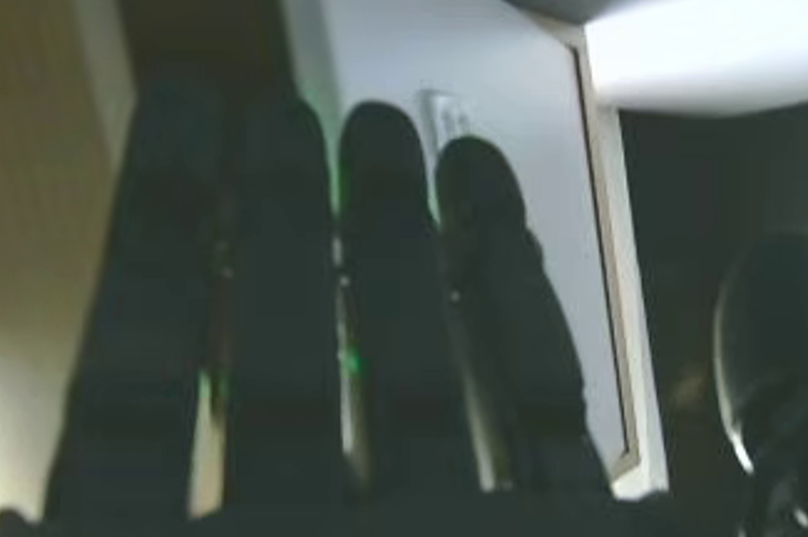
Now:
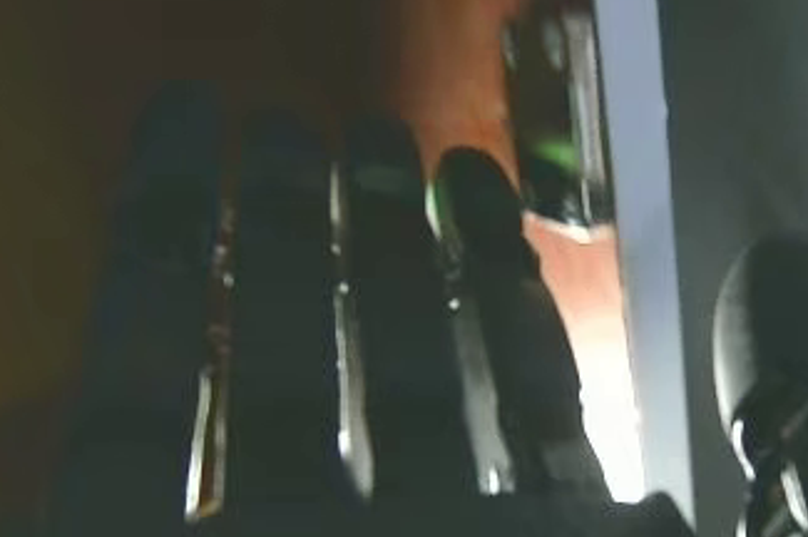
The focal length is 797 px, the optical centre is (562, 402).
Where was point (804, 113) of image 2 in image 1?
out of view
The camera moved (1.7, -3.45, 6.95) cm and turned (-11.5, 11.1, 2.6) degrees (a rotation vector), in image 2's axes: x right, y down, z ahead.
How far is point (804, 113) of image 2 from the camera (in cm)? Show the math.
Match in image 1: out of view, so can't triangulate
Depth: about 68.8 cm
